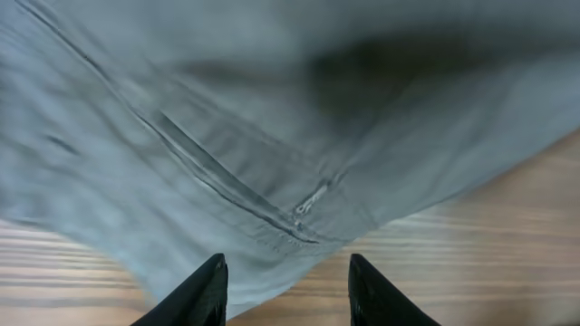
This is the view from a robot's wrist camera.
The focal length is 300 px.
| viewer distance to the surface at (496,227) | 9.3 inches |
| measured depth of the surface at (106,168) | 5.5 inches |
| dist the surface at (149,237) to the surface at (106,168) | 2.0 inches |
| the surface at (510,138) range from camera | 7.2 inches |
